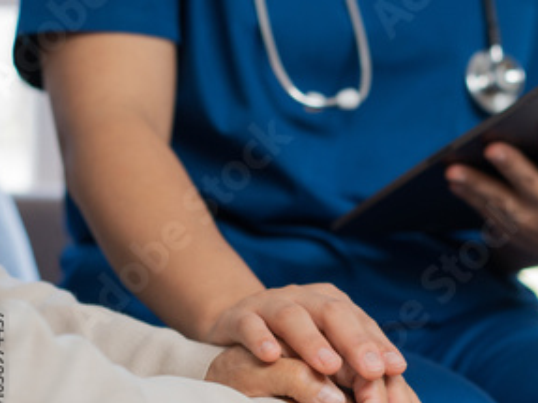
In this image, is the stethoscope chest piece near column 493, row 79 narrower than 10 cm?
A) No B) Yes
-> B)
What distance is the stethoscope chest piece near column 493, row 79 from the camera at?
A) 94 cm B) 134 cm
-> A)
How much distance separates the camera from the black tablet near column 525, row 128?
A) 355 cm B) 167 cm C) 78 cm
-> C)
